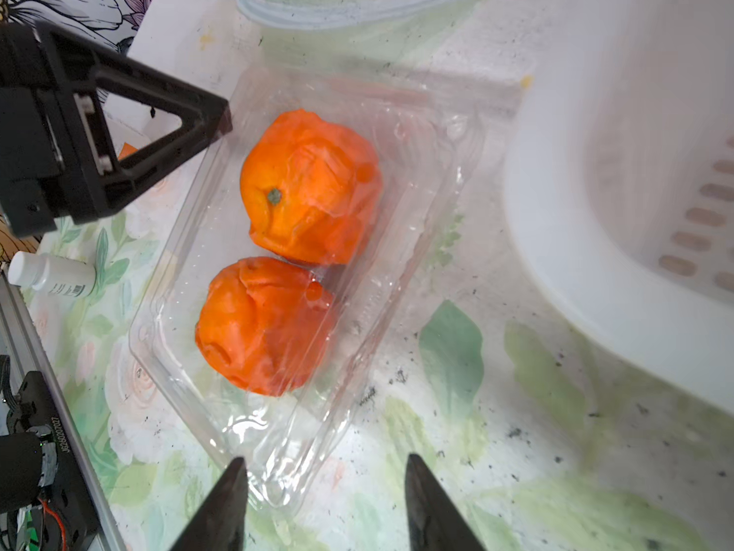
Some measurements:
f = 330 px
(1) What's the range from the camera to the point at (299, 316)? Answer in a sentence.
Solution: From where the picture was taken, the point at (299, 316) is about 0.164 m away.
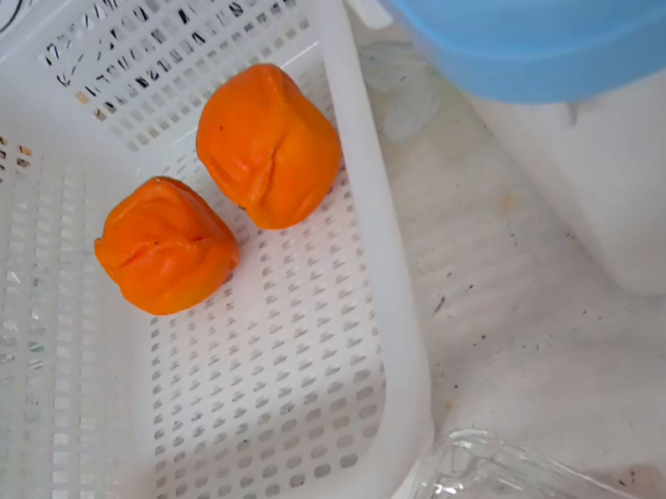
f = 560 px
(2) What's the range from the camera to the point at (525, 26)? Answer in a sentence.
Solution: From where the picture was taken, the point at (525, 26) is about 0.091 m away.
